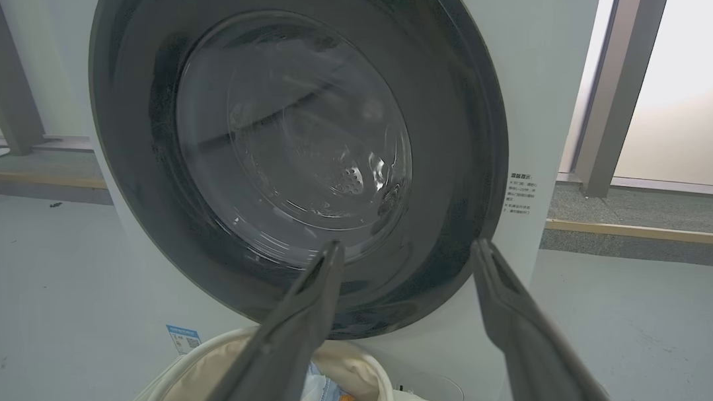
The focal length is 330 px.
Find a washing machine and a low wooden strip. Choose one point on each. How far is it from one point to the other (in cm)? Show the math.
Washing machine: pixel (331, 102), depth ≈ 38.8 cm
Low wooden strip: pixel (648, 232), depth ≈ 106.3 cm
Offset in the image plane ≈ 91.8 cm
Depth offset = 106.3 − 38.8 = 67.5 cm
Straight-line distance = √(offset in the image plane² + depth offset²) = √(91.8² + 67.5²) = 113.9 cm
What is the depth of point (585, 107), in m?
1.244
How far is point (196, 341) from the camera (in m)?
0.589
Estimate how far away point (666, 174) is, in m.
1.294
